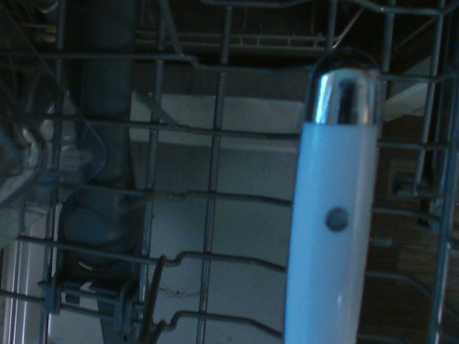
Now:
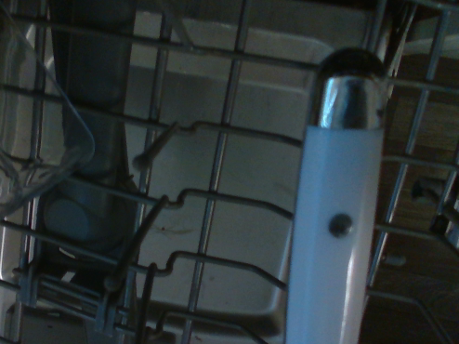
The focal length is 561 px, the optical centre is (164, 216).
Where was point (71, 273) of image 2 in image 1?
[89, 283]
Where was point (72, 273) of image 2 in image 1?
[91, 282]
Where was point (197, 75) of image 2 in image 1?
[197, 144]
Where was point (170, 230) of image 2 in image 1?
[183, 290]
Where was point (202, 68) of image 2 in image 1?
[200, 137]
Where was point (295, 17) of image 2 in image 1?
[280, 84]
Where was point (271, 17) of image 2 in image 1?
[259, 86]
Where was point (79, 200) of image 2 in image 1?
[94, 207]
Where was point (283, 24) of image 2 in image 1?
[270, 92]
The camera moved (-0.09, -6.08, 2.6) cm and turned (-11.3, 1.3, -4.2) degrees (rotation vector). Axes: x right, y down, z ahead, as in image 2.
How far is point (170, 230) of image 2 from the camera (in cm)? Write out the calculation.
Same point in image 1: (183, 290)
Lens distortion: small
Without the rotation = (183, 290) rotated by (11.3, -1.3, 4.2) degrees = (169, 180)
Shift in y = 180 − 230 = -50 px
Pixels from centre = 180 − 216 = -36 px
Depth = (focal length × move down − pixels from centre × move ahead) / shift = (561 × (-6.08) − (-36) × 2.6) / (-50) = (-3410.88 − (-93.6)) / (-50) = -3317.28 / (-50) = 66.3 cm
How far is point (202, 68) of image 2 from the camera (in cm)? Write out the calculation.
Same point in image 1: (200, 137)
Lens distortion: small
Without the rotation = (200, 137) rotated by (11.3, -1.3, 4.2) degrees = (199, 22)
Shift in y = 22 − 68 = -46 px
Pixels from centre = 22 − 216 = -194 px
Depth = (focal length × move down − pixels from centre × move ahead) / shift = (561 × (-6.08) − (-194) × 2.6) / (-46) = (-3410.88 − (-504.4)) / (-46) = -2906.48 / (-46) = 63.2 cm
